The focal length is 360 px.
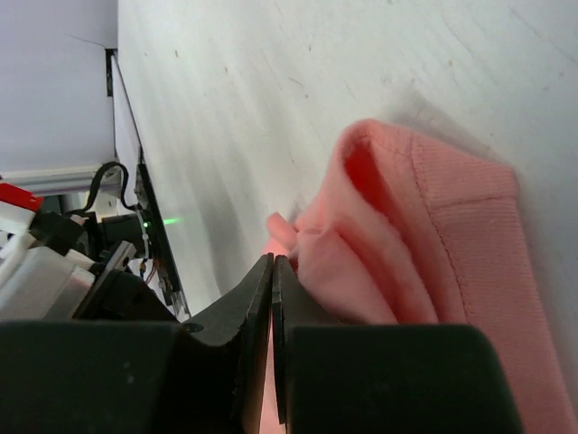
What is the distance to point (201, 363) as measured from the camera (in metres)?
0.04

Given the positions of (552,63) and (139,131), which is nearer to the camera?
(552,63)

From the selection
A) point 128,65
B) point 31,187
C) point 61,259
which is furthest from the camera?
point 31,187

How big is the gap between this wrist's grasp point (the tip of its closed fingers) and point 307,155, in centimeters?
4.8

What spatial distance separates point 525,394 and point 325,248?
6.4 cm

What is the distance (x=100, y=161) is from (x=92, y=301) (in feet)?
2.30

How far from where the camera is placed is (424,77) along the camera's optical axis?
0.325 feet

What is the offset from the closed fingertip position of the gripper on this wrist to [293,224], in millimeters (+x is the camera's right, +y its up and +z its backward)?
(8, 15, -24)

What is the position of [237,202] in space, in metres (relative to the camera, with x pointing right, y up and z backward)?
(-0.034, 0.013, -0.231)

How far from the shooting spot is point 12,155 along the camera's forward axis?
0.67 m

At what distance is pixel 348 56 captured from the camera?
0.404ft

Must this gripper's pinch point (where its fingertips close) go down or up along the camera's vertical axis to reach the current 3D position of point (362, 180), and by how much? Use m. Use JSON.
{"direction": "up", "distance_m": 0.030}

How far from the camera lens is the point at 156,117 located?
38.7cm

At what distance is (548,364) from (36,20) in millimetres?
675

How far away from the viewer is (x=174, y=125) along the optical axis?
0.33 m

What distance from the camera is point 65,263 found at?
0.449 ft

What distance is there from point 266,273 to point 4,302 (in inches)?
3.57

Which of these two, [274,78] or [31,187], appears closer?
[274,78]

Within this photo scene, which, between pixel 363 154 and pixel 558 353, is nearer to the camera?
pixel 558 353

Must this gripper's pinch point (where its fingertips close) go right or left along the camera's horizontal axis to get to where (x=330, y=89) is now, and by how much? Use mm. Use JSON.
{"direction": "right", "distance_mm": 22}

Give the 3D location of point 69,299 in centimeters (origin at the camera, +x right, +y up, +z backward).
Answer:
(-8.6, -3.0, -13.8)

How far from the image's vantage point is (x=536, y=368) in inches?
3.31

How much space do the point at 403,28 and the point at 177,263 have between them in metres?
0.37

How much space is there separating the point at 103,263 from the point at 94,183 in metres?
0.32

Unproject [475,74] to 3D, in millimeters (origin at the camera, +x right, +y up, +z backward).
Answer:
(46, 37, -87)

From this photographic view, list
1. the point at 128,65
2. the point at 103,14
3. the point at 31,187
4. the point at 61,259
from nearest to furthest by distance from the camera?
1. the point at 61,259
2. the point at 128,65
3. the point at 103,14
4. the point at 31,187

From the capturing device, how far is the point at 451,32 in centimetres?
9.0
